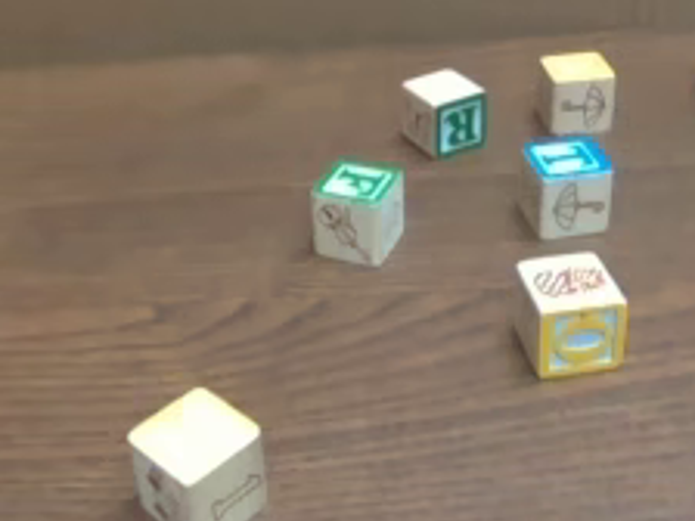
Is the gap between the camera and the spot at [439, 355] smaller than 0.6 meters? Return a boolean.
true
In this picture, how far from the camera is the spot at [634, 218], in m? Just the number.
0.45
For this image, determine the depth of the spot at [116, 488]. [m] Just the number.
0.33
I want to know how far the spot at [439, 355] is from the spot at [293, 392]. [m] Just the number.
0.06
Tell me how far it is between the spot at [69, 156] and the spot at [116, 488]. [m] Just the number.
0.24
